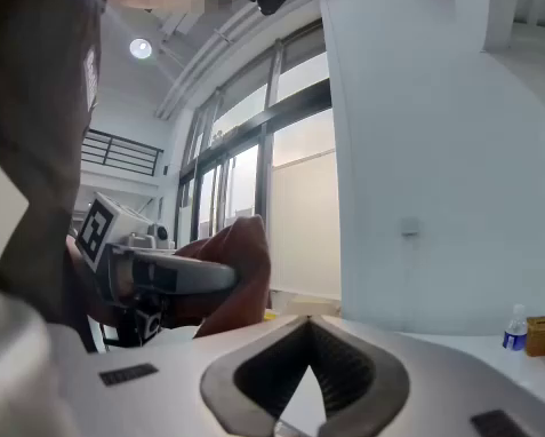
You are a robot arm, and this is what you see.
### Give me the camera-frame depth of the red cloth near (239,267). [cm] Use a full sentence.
The red cloth near (239,267) has a depth from the camera of 16.4 cm.

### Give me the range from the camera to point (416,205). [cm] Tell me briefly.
Point (416,205) is at a depth of 63.7 cm.

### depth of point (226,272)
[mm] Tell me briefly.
The camera sees point (226,272) at a depth of 157 mm.

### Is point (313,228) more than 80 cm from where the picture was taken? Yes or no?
Yes.

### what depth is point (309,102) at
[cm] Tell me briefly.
The distance between the lens and point (309,102) is 143.9 cm.

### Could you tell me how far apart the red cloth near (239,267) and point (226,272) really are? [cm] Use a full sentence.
As the crow flies, the red cloth near (239,267) to point (226,272) is 1.3 cm.

